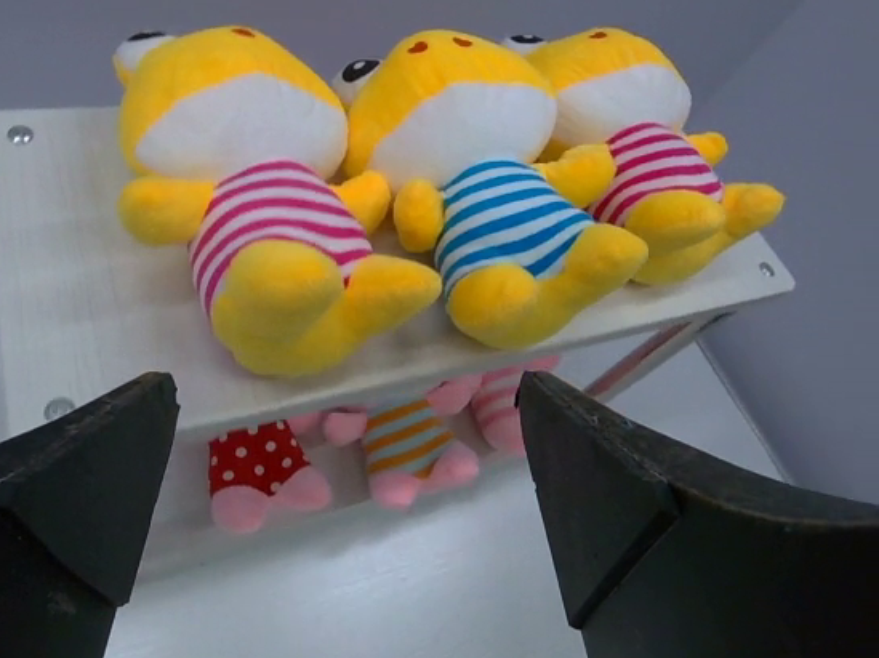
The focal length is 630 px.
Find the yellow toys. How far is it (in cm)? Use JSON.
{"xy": [274, 224], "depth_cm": 25.2}
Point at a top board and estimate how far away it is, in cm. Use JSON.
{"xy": [55, 288], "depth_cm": 28.3}
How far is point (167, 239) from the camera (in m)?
0.262
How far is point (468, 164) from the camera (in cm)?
31.5
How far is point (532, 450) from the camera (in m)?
0.135
